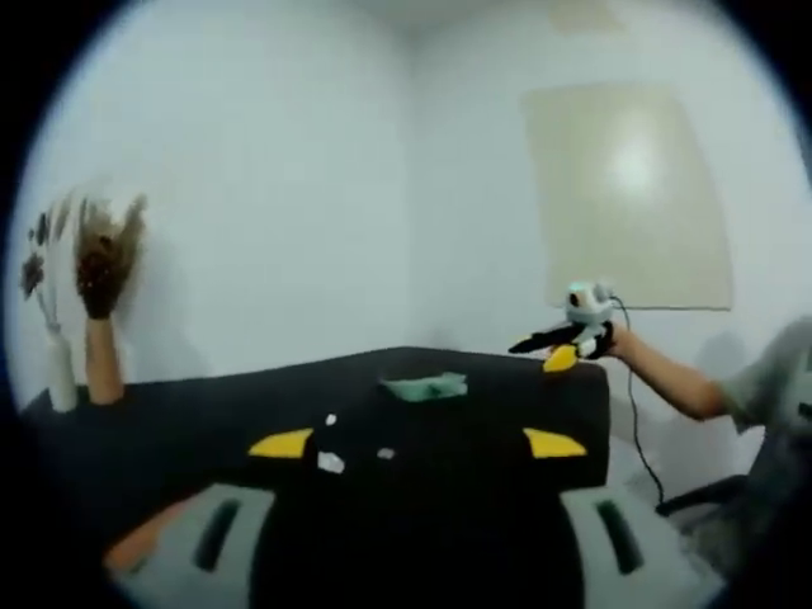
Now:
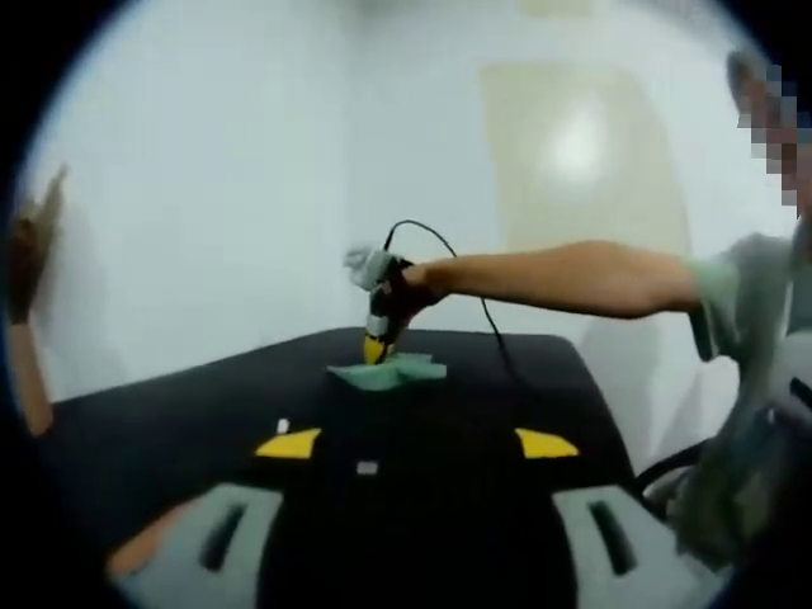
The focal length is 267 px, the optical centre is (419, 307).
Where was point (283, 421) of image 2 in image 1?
[331, 418]
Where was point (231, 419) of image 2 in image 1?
[292, 410]
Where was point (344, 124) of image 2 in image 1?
[404, 157]
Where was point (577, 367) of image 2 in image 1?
[601, 396]
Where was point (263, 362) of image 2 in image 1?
[326, 370]
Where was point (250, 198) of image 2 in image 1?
[320, 229]
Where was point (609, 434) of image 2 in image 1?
[596, 459]
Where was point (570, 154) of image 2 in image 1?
[612, 181]
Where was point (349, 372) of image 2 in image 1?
[395, 385]
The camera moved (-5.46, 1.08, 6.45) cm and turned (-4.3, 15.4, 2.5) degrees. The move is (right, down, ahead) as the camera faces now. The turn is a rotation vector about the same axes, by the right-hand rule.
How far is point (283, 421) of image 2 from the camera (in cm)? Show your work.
In image 1: (331, 418)
Lens distortion: too large to triangulate
Estimated depth ~ 24.0 cm
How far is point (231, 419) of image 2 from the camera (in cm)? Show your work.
In image 1: (292, 410)
Lens distortion: too large to triangulate
Estimated depth ~ 23.0 cm
